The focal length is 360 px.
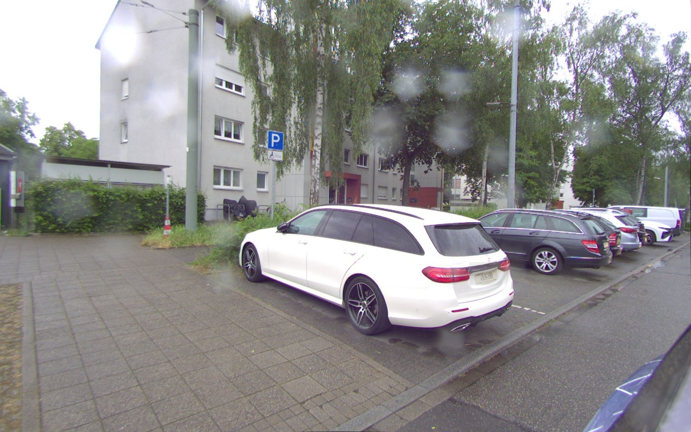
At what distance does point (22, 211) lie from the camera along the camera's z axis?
11.0 m

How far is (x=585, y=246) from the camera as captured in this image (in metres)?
7.85

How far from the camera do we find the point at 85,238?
10499mm

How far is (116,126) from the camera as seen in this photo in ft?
74.8

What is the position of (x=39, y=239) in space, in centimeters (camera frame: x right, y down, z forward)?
(-837, 74, 991)

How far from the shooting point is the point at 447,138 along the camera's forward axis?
89.4 feet

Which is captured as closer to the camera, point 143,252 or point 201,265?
point 201,265

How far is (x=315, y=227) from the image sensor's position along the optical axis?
5.24 metres

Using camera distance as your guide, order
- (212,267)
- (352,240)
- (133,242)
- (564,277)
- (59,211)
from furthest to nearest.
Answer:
(59,211) → (133,242) → (564,277) → (212,267) → (352,240)

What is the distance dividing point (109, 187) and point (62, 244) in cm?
317

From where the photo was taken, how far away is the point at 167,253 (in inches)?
331

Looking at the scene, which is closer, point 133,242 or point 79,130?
point 133,242

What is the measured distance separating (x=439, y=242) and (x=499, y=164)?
30.0m

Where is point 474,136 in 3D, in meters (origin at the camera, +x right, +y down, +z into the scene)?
(9.03, -4.86, 24.13)

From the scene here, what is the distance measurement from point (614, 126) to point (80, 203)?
34.7m

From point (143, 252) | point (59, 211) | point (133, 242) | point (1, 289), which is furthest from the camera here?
point (59, 211)

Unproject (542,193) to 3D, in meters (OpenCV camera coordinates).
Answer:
(27.47, -2.45, 48.62)

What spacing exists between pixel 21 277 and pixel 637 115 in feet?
128

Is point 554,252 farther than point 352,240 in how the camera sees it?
Yes

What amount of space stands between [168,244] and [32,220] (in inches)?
191

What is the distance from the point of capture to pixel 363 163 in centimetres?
3235

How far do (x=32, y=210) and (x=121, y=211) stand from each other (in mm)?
2278

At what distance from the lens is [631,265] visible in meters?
9.88
